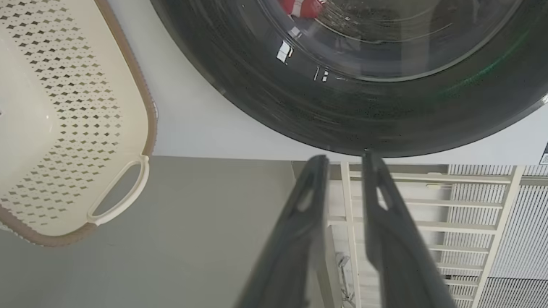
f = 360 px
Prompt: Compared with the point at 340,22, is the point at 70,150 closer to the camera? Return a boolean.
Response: false

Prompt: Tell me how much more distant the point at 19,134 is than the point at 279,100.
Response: The point at 19,134 is farther from the camera than the point at 279,100 by 0.077 metres.

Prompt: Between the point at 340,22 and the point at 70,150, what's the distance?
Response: The point at 340,22 and the point at 70,150 are 0.409 metres apart.

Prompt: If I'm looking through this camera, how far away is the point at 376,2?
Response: The point at 376,2 sits 0.410 metres from the camera.

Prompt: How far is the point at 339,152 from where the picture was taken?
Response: The distance between the lens and the point at 339,152 is 0.444 metres.

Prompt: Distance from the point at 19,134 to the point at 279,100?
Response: In the real scene, the point at 279,100 and the point at 19,134 are separated by 0.337 metres, point to point.

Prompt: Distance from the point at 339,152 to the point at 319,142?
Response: Between the point at 319,142 and the point at 339,152, the distance is 0.030 metres.

